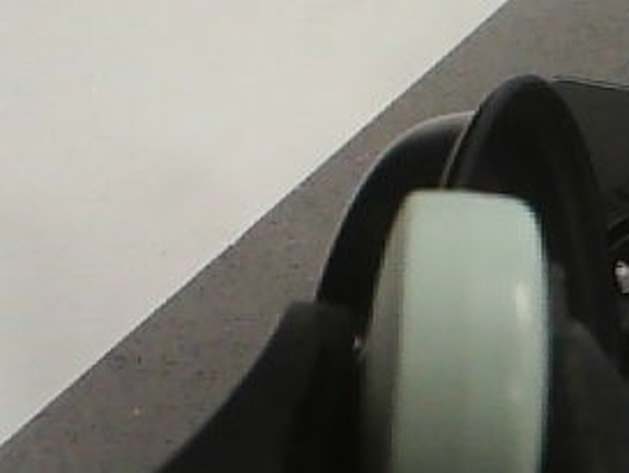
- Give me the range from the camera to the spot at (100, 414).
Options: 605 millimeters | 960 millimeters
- 605 millimeters
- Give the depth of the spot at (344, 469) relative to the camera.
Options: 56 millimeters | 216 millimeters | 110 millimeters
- 110 millimeters
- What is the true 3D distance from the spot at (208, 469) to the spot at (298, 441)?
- 10 millimeters.
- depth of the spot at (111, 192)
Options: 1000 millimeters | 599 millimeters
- 599 millimeters
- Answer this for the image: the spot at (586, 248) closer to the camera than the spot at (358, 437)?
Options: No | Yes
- No
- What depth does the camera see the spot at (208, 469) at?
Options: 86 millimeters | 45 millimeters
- 86 millimeters
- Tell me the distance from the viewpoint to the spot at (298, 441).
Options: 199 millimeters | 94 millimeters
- 94 millimeters
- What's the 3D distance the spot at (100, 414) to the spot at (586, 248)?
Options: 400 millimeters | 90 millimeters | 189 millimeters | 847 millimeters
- 400 millimeters
